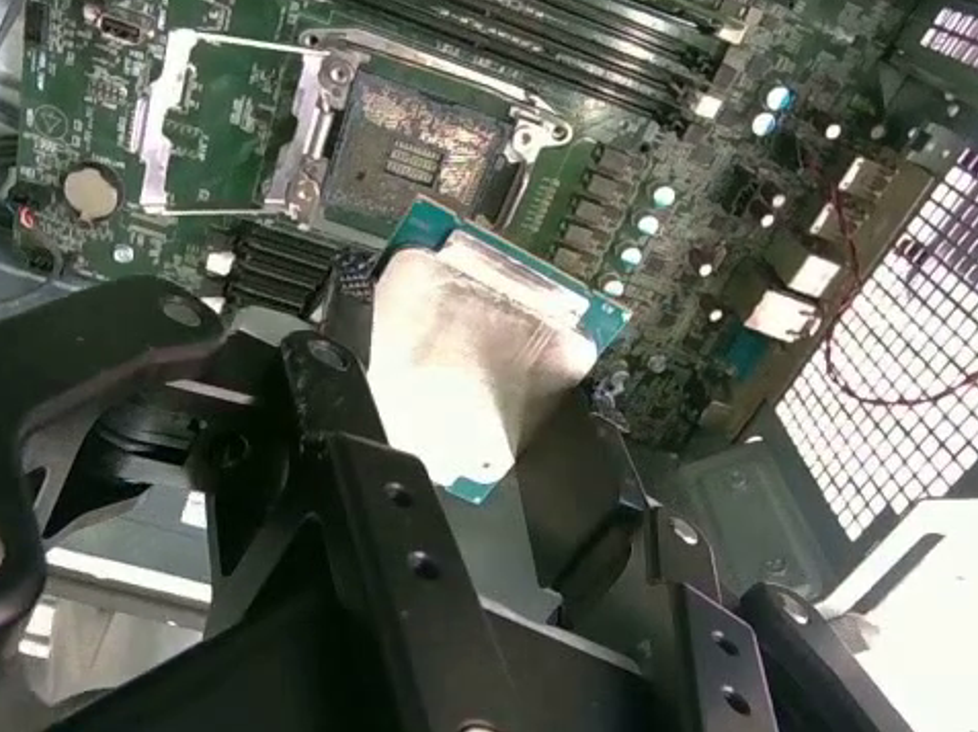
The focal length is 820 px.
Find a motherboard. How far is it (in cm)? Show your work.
Pixel: (638, 95)
Opposite edges: (17, 184), (831, 184)
Span in pixels = 831 − 17 = 814 px
True span ≈ 30.7 cm
Distance from the camera = focal length × true span ÷ span in pixels = 820 × 30.7 ÷ 814 = 30.9 cm
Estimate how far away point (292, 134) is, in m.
0.299
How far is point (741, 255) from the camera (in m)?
0.322
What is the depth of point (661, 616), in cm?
9.7
